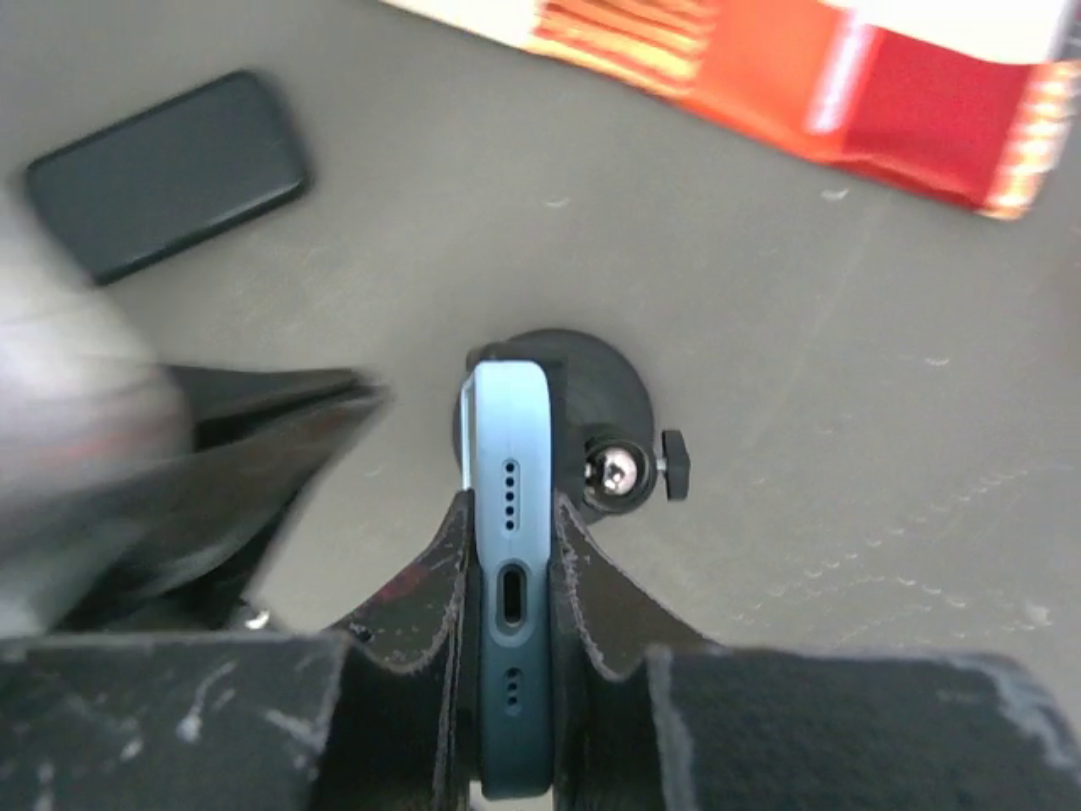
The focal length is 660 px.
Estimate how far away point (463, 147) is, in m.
0.372
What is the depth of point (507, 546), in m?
0.101
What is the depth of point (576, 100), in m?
0.373
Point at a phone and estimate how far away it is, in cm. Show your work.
Position in the image: (166, 178)
Edges: (51, 231), (289, 122)
Span in the image = √((289 - 51)² + (231 - 122)²) = 262 px
Real span ≈ 14.2 cm
Depth = focal length × real span / span in the image = 660 × 14.2 / 262 = 35.8 cm
